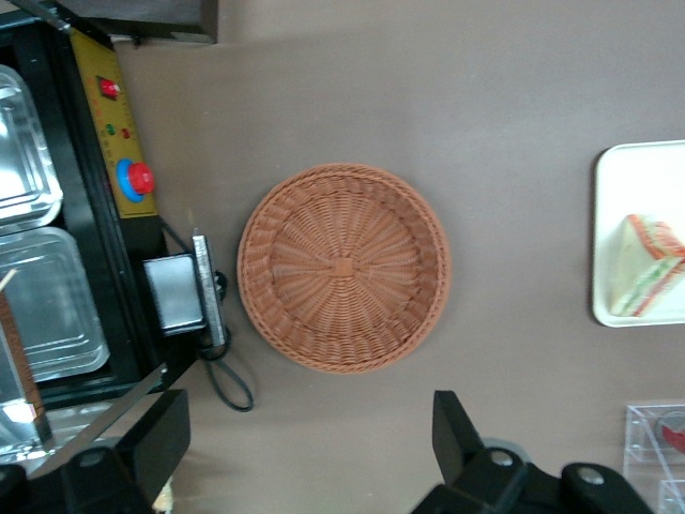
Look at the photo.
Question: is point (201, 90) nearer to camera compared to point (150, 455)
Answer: No

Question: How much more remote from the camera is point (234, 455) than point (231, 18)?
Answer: The gap is 0.109 metres.

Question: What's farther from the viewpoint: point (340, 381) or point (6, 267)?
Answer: Point (340, 381), I'd say.

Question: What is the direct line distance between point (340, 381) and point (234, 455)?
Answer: approx 0.221 metres

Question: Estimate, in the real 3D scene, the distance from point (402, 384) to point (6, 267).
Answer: Estimated: 0.564 metres.

